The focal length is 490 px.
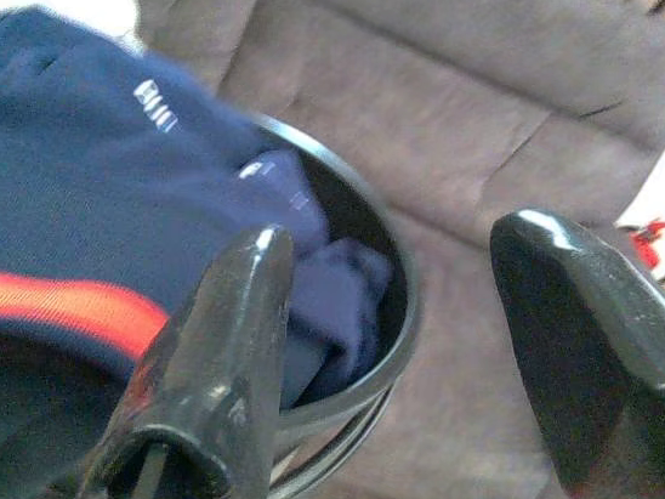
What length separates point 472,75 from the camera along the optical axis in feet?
2.993

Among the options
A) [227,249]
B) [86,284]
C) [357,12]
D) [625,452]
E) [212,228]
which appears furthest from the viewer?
[357,12]

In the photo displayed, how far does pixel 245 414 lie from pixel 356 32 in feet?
3.099

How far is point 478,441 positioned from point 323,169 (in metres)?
0.462

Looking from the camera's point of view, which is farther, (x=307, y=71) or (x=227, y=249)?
(x=307, y=71)

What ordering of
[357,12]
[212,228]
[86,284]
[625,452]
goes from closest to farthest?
[625,452] → [86,284] → [212,228] → [357,12]

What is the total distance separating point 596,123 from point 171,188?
96.2cm

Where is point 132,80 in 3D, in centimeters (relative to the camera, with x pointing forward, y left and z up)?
(19.3, 8.0, 6.8)

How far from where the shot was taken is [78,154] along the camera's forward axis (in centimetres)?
16.0

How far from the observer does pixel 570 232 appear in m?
0.081

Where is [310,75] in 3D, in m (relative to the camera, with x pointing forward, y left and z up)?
(0.913, 0.043, 0.324)

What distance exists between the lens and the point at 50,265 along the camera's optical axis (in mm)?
125

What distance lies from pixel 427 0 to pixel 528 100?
26.0cm

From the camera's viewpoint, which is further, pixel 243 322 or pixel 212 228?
pixel 212 228

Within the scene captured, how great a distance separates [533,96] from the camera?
919 mm

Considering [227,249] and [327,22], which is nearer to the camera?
[227,249]

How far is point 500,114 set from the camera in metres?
0.926

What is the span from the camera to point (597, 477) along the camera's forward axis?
0.066 metres

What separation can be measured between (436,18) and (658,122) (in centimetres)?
46.6

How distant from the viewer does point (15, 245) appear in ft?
0.403

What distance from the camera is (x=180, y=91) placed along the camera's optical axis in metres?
0.217

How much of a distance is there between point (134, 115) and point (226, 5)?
843 mm

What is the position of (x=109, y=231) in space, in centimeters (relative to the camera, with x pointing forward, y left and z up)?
(14.5, 6.7, 0.5)
